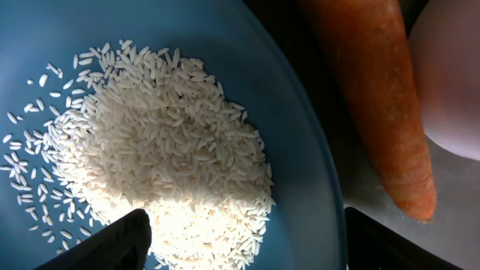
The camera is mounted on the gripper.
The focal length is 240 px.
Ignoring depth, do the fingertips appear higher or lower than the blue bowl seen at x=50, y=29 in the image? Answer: Lower
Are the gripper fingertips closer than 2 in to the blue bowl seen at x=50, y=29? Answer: Nope
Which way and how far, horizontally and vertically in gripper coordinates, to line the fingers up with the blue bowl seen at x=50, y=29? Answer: Left: 3.4 in; up: 2.6 in
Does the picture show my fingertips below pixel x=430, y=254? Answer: Nope
